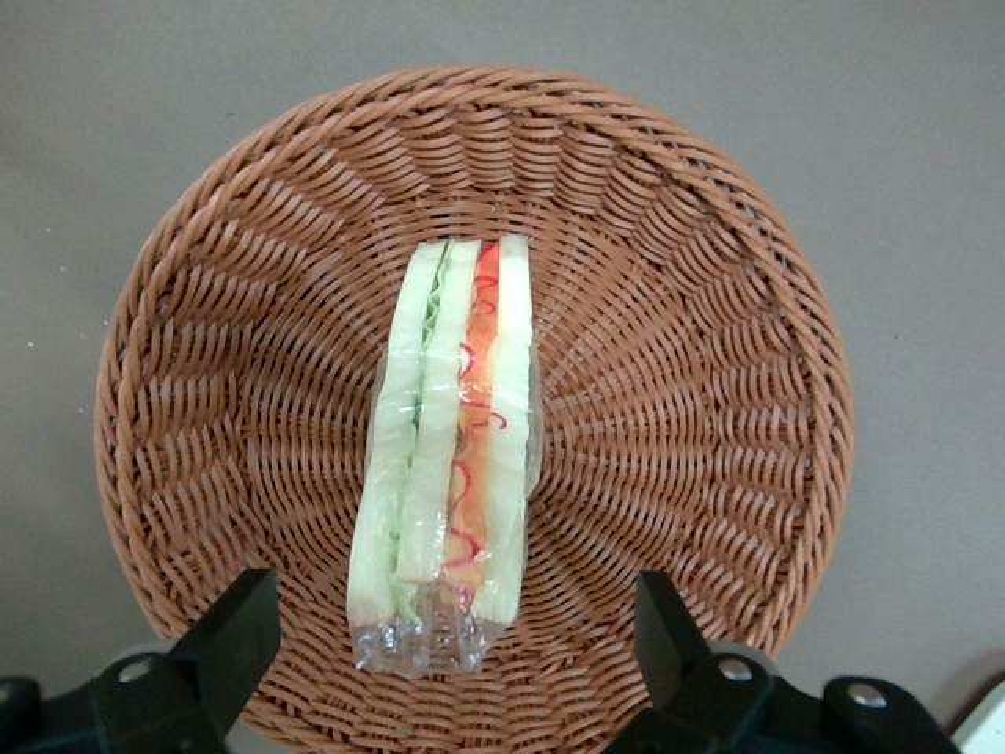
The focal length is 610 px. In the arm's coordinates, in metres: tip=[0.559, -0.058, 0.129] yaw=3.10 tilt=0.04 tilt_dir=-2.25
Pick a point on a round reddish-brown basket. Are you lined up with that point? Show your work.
Round reddish-brown basket: at (707, 362)
Where the gripper would land: (462, 573)
Error right in the image ≈ 0.107 m
Error up in the image ≈ 0.045 m
Image right, in the arm's axes = (cos(yaw), sin(yaw)) = (cos(3.10), sin(3.10)) = (-0.999, 0.042)
Image up, in the arm's axes = (-sin(yaw), cos(yaw)) = (-0.042, -0.999)
Move = error right × image right + error up × image up = 0.107 × (-0.999, 0.042) + 0.045 × (-0.042, -0.999) = (-0.109, -0.040) m
Target = tip + move = (0.559, -0.058) + (-0.109, -0.040) = (0.450, -0.098) m
Distance to move = √((-0.109)² + (-0.040)²) = 0.116 m
Lined up (within 0.02 m)? 0.116 ≥ 0.02, so no
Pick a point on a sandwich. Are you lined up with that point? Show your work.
Sandwich: at (449, 472)
Where the gripper would land: (462, 573)
Error right in the image ≈ -0.004 m
Error up in the image ≈ 0.023 m
Image right, in the arm's axes = (cos(yaw), sin(yaw)) = (cos(3.10), sin(3.10)) = (-0.999, 0.042)
Image up, in the arm's axes = (-sin(yaw), cos(yaw)) = (-0.042, -0.999)
Move = error right × image right + error up × image up = -0.004 × (-0.999, 0.042) + 0.023 × (-0.042, -0.999) = (0.003, -0.023) m
Target = tip + move = (0.559, -0.058) + (0.003, -0.023) = (0.562, -0.081) m
Distance to move = √(0.003² + (-0.023)²) = 0.023 m
Lined up (within 0.02 m)? 0.023 ≥ 0.02, so no
